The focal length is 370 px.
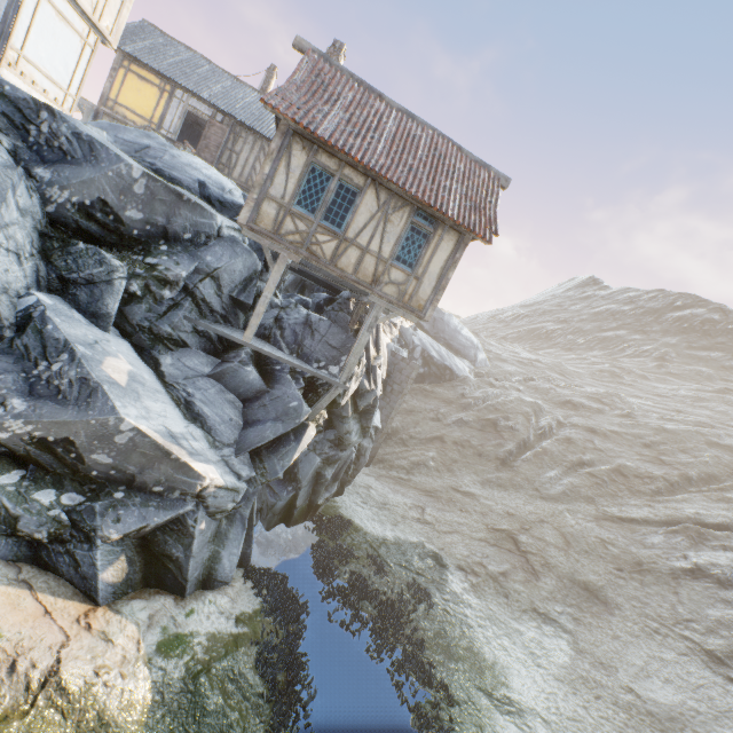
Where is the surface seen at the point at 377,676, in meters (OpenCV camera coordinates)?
(0.31, 8.78, 10.39)

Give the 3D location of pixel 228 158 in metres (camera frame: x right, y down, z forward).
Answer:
(-7.69, -11.58, 20.42)

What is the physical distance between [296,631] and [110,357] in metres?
8.80

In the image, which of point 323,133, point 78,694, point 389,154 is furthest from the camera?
point 389,154

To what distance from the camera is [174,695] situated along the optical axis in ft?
23.3

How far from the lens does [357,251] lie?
36.3 feet

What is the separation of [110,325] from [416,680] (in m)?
12.8

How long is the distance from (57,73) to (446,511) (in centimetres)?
2478

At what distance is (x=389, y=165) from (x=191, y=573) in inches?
492

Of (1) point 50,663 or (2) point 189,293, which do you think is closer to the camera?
(1) point 50,663

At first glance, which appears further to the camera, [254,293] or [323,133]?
[254,293]

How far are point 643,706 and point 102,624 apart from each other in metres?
16.3

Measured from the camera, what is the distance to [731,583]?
57.3 ft

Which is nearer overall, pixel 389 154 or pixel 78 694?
pixel 78 694

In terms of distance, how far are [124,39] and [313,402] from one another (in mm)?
21589

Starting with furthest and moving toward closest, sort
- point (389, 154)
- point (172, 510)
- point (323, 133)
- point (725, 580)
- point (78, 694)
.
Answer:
point (725, 580) > point (389, 154) > point (323, 133) > point (172, 510) > point (78, 694)

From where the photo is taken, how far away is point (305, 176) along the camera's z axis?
1038cm

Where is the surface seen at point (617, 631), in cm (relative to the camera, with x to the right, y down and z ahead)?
(1031, 1087, 1503)

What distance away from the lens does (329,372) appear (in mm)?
12391

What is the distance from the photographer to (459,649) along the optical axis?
488 inches

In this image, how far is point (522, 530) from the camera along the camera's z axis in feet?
66.3

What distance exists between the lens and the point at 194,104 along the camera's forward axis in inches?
773

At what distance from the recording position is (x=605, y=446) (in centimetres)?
3123
